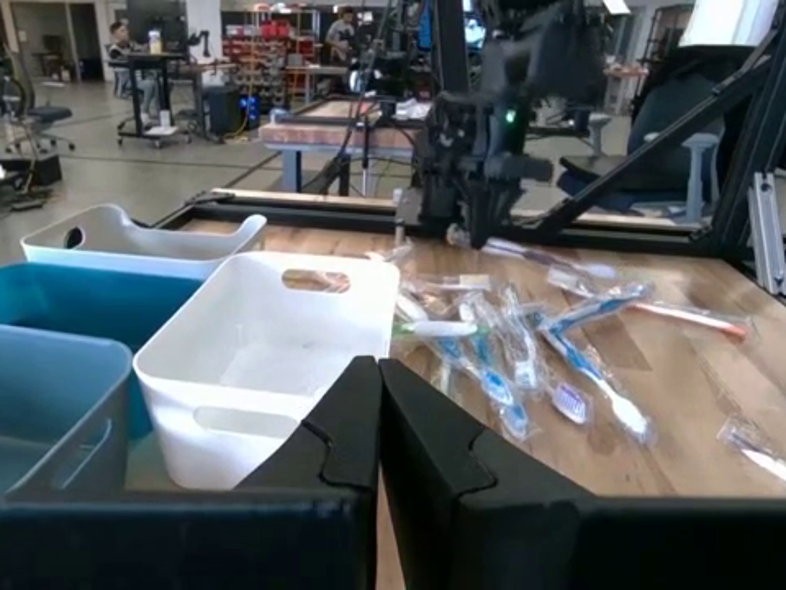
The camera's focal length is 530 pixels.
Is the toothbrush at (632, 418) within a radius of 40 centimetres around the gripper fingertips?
Yes.
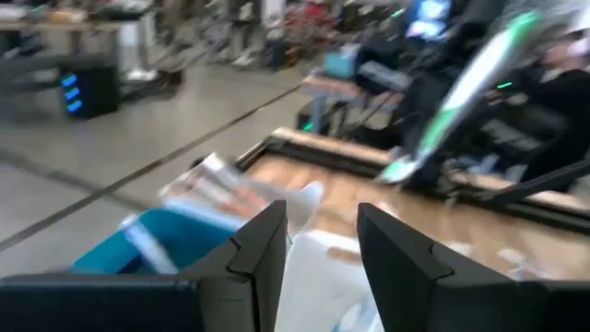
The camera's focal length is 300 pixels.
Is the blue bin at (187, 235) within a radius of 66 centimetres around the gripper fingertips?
Yes.
